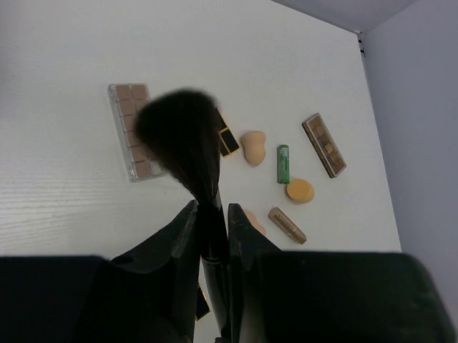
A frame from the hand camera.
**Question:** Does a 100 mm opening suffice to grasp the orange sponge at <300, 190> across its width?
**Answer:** yes

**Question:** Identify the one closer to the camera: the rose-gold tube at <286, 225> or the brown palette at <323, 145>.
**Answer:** That would be the rose-gold tube.

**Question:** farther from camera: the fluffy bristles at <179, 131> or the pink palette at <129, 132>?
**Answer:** The pink palette is further.

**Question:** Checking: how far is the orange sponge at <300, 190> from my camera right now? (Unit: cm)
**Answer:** That's 47.2 cm.

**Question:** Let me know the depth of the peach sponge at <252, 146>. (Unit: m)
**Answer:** The camera is 0.437 m from the peach sponge at <252, 146>.

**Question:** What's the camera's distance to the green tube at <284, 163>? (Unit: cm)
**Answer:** Looks like 48.1 cm.

